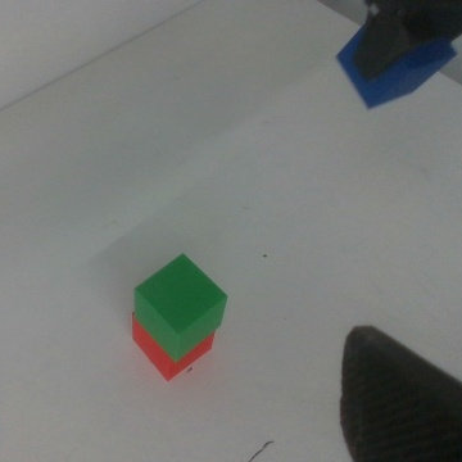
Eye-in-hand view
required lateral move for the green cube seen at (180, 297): right
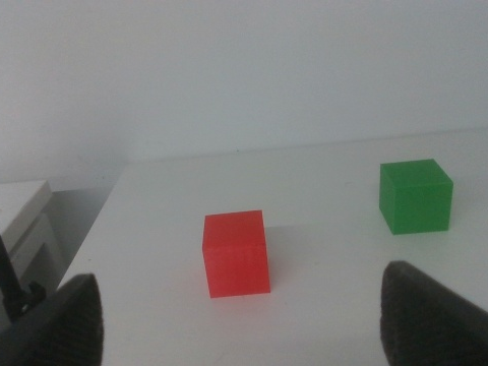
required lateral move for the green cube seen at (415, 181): right
